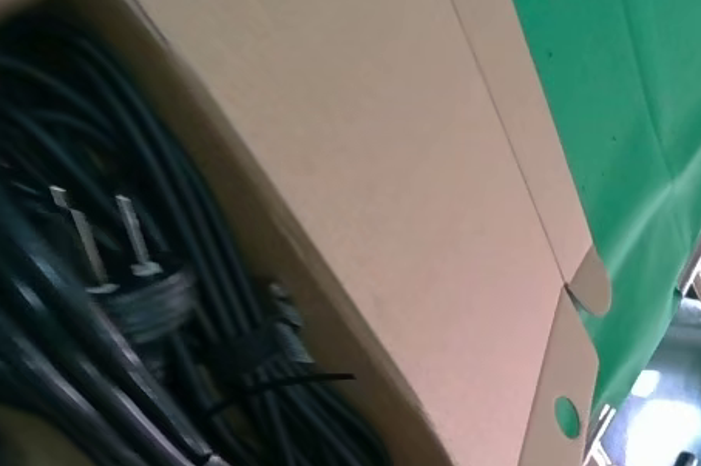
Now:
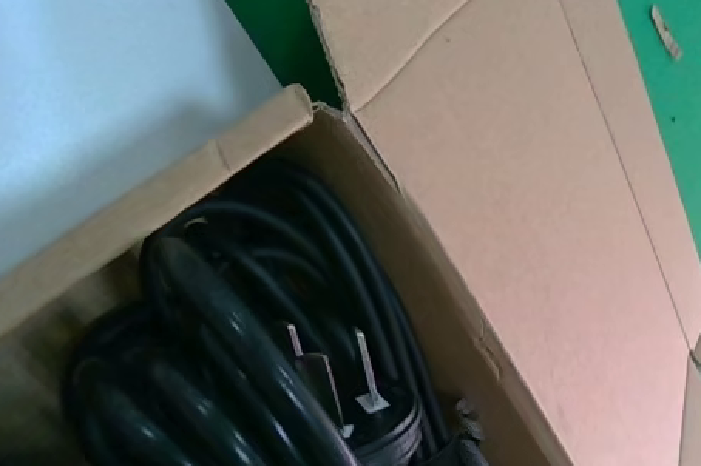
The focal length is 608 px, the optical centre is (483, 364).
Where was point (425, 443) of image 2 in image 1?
[232, 320]
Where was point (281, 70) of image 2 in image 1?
out of view
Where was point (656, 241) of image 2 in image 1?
[527, 171]
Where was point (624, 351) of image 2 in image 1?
[473, 265]
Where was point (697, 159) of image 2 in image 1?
[577, 97]
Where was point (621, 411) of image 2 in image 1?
[462, 318]
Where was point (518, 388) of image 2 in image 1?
[324, 271]
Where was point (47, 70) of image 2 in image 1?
out of view
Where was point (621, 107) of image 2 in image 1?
[488, 33]
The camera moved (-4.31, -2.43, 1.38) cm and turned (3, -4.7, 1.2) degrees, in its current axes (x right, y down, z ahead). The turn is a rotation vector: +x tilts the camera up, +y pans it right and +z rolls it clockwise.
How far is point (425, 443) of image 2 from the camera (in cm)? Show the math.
In image 1: (232, 320)
Lens distortion: small
Without the rotation = (232, 320) rotated by (-3, 4.7, -1.2) degrees = (289, 357)
Shift in x = 289 − 425 = -136 px
Pixels from centre = 289 − 483 = -194 px
Depth = (focal length × move right − pixels from centre × move ahead) / shift = (608 × (-4.31) − (-194) × 1.38) / (-136) = (-2620.48 − (-267.72)) / (-136) = -2352.76 / (-136) = 17.3 cm
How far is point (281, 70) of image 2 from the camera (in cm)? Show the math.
In image 1: out of view, so can't triangulate
Depth ≈ 17.3 cm
